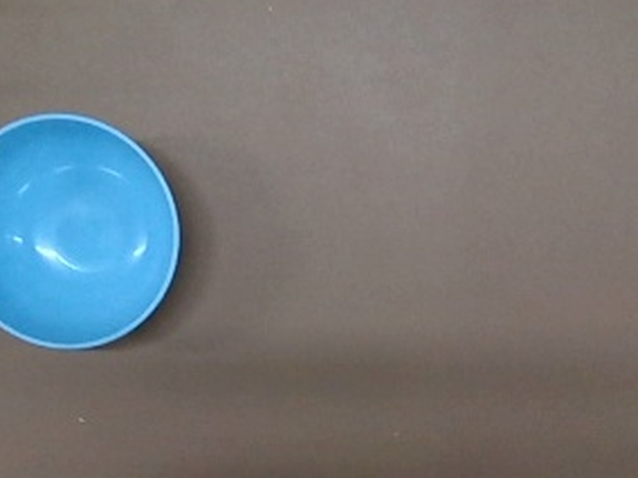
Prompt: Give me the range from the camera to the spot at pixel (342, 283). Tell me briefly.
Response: The depth is 54.7 cm.

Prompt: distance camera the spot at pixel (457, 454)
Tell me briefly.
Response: About 54.9 cm from the camera.

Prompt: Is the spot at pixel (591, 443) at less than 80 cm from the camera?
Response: Yes

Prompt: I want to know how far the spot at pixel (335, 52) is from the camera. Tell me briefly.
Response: Somewhere near 53.9 cm.

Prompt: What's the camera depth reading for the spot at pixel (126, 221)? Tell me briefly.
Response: I'd estimate 54.0 cm.

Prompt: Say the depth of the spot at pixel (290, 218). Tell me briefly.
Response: Close to 54.6 cm.

